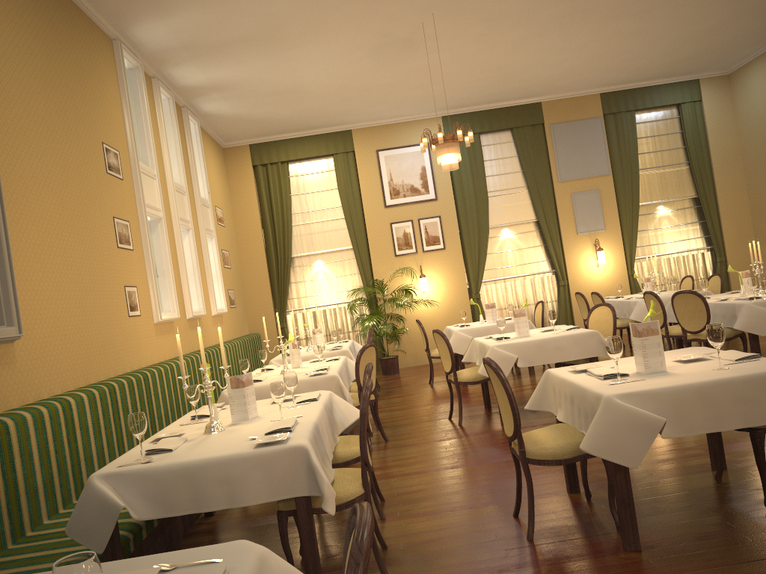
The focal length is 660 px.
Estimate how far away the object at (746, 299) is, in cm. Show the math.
Edges: (733, 299), (763, 298)
True span ≈ 31.2 cm
Span in the image = √((763 − 733)² + (299 − 298)²) = 30 px
Distance from the camera = focal length × true span ÷ span in the image = 660 × 31.2 ÷ 30 = 686.4 cm
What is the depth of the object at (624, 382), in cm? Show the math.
Edges: (609, 382), (644, 380)
True span ≈ 17.8 cm
Span in the image = √((644 − 609)² + (382 − 380)²) = 35 px
Distance from the camera = focal length × true span ÷ span in the image = 660 × 17.8 ÷ 35 = 335.7 cm
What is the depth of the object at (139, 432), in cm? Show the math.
Edges: (137, 412), (142, 463)
True span ≈ 25.1 cm
Span in the image = √((142 − 137)² + (463 − 412)²) = 51 px
Distance from the camera = focal length × true span ÷ span in the image = 660 × 25.1 ÷ 51 = 324.8 cm
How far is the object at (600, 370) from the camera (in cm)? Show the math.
Edges: (587, 371), (615, 368)
True span ≈ 15.9 cm
Span in the image = √((615 − 587)² + (371 − 368)²) = 28 px
Distance from the camera = focal length × true span ÷ span in the image = 660 × 15.9 ÷ 28 = 374.8 cm
